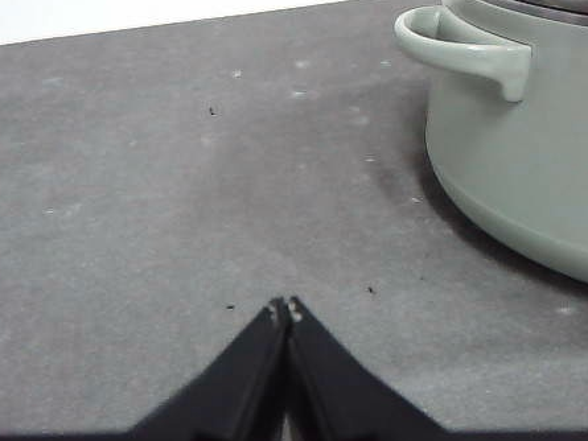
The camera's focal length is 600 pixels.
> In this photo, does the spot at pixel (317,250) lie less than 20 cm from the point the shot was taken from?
no
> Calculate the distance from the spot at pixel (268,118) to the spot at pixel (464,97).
approx. 22.6 cm
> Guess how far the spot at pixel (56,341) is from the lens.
approx. 30.2 cm
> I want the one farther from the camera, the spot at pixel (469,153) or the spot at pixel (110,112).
the spot at pixel (110,112)
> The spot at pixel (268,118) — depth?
approx. 49.5 cm
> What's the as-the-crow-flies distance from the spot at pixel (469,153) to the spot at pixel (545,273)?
approx. 7.4 cm
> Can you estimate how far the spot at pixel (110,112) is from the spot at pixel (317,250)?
approx. 27.9 cm
